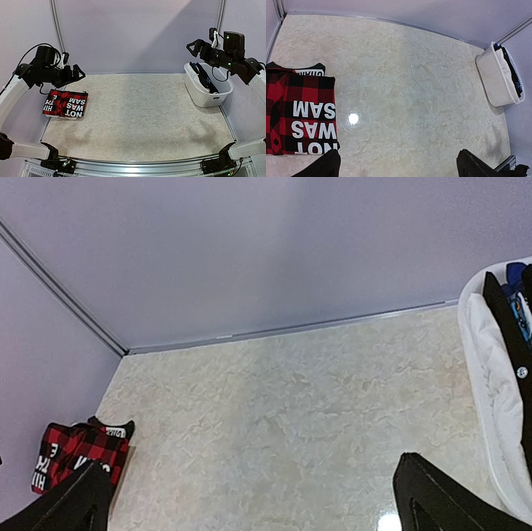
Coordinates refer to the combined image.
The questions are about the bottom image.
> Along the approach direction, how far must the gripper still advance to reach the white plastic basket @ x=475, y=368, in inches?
roughly 7.6 in
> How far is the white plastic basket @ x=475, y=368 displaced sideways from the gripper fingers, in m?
0.246 m to the right
